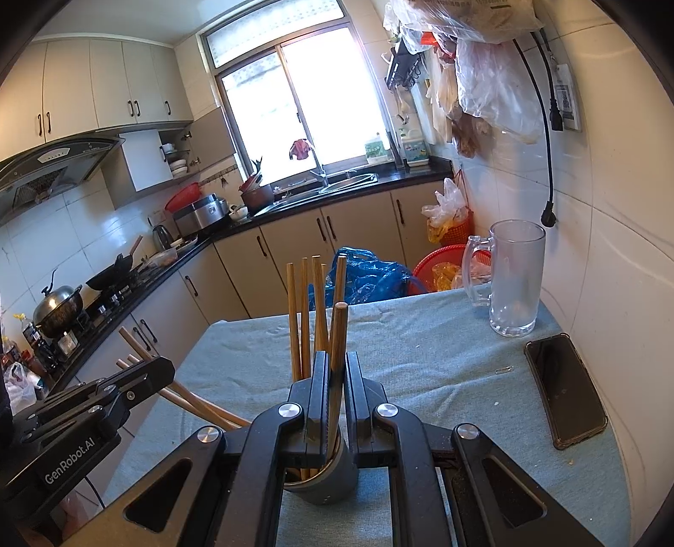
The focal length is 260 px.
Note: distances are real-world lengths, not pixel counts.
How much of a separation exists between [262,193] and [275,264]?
1.797 feet

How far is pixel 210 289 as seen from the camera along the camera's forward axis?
1398 mm

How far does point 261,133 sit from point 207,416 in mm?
2052

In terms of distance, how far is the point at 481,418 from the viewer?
0.22 metres

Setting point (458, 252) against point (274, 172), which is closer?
point (458, 252)

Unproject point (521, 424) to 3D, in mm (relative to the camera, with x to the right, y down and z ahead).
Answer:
(204, 160, 194)

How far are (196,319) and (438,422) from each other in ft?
4.36

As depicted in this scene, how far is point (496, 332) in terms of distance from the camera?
1.071 feet

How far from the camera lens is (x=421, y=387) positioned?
0.29m

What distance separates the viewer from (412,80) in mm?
1098

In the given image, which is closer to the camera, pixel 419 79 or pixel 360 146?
pixel 419 79

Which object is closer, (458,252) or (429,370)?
(429,370)

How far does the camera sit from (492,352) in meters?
0.30

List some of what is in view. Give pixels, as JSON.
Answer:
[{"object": "glass mug", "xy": [514, 278]}, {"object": "black phone", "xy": [563, 388]}]

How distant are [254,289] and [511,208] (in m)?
1.47

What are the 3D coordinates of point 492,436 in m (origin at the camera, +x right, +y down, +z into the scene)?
(0.167, 0.169, 0.199)

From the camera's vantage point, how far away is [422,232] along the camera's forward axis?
1.30m

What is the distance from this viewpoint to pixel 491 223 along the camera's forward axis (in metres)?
0.81
